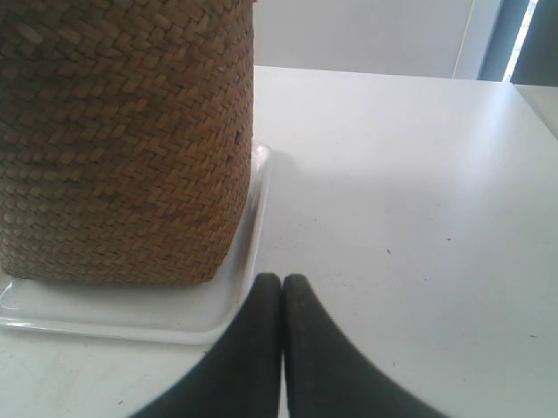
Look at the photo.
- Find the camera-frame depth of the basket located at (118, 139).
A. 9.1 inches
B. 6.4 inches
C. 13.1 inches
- A
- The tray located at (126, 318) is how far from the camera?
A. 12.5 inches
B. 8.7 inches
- A
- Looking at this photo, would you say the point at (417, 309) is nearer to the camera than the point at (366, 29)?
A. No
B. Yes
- B
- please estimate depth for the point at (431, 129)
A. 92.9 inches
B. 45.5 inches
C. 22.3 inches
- C
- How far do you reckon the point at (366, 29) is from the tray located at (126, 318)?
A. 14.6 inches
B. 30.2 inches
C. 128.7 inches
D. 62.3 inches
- B
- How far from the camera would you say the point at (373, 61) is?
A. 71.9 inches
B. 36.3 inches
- B
